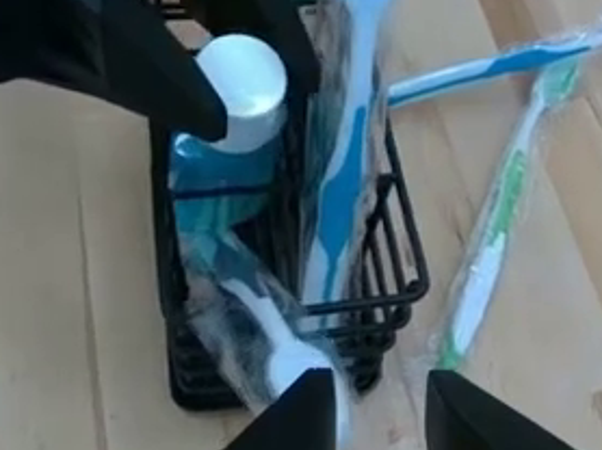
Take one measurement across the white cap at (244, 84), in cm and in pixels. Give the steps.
True span ≈ 2.7 cm
Edge pixels: (236, 35), (255, 148)
Span in the image = √((255 - 236)² + (148 - 35)²) = 115 px
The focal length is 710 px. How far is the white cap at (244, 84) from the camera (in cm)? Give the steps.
Depth = focal length × true span / span in the image = 710 × 2.7 / 115 = 16.7 cm
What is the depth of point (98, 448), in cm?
26.6
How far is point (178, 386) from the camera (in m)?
0.266
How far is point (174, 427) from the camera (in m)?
0.272
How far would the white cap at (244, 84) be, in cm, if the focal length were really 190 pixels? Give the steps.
Depth = focal length × true span / span in the image = 190 × 2.7 / 115 = 4.5 cm
